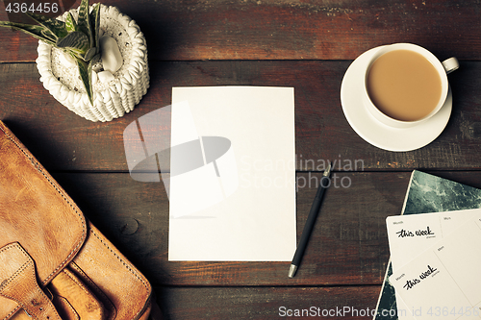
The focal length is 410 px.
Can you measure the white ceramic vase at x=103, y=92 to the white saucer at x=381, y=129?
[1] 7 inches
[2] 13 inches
2
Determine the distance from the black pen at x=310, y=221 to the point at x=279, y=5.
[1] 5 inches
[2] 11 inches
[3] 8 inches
2
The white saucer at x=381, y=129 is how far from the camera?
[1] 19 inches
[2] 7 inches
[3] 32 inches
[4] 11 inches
1
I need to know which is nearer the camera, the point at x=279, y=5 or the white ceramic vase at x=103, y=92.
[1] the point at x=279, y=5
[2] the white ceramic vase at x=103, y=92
2
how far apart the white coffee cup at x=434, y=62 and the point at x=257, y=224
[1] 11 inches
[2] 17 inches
1
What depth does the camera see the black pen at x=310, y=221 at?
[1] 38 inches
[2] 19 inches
2
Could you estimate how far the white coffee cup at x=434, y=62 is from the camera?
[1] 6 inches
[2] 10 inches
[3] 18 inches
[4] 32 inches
3
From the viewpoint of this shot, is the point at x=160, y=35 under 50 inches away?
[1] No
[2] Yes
2
